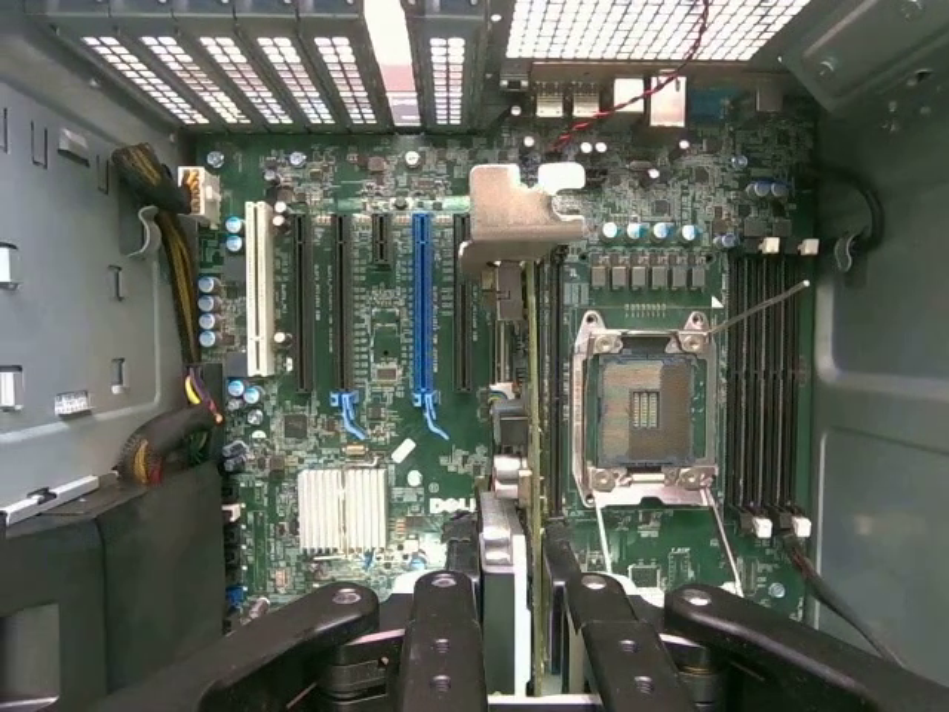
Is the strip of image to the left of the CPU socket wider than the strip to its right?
Yes.
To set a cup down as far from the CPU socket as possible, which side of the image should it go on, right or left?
Left.
